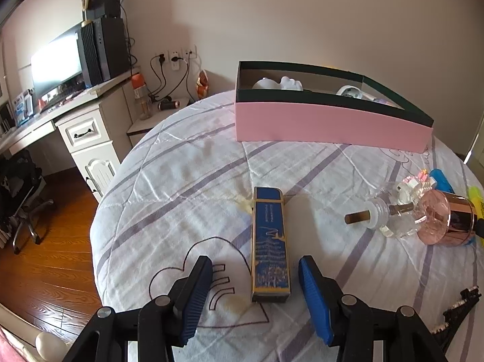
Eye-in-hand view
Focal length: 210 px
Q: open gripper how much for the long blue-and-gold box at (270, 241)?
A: My estimate is 1.9 centimetres.
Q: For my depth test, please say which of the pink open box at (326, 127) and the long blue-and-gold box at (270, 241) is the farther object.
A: The pink open box lies farther out.
